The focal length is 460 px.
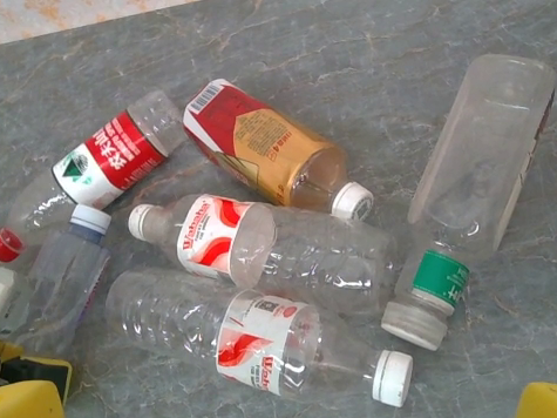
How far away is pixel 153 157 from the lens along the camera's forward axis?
42.7cm

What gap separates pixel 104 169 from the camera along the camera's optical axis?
0.419 meters

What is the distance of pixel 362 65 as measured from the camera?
446 millimetres

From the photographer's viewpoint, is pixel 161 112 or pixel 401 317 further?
pixel 161 112

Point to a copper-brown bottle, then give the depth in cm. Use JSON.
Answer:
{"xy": [265, 142], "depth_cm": 35.8}

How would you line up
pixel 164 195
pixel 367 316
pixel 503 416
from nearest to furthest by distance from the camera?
pixel 503 416, pixel 367 316, pixel 164 195

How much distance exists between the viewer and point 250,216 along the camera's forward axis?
33.7 cm

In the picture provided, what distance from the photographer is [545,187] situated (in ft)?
1.098

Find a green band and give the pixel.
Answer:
(441, 278)

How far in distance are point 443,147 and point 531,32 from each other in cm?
17.8

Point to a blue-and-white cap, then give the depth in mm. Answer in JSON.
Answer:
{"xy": [87, 221], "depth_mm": 408}

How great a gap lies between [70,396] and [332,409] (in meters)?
0.231

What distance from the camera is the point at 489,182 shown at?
0.950 ft

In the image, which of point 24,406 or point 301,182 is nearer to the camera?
point 24,406

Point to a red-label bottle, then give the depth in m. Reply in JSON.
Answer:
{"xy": [108, 159], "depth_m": 0.419}

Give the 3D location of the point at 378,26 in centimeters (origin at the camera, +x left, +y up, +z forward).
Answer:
(-10.0, 18.2, 46.3)

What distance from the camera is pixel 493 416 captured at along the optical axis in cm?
28.0

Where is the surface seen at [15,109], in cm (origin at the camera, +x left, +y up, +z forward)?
(34.6, 13.0, 61.3)

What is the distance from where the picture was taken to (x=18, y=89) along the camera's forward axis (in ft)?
2.069

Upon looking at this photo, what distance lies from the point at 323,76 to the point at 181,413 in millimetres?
330

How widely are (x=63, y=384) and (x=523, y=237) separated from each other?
0.364 metres
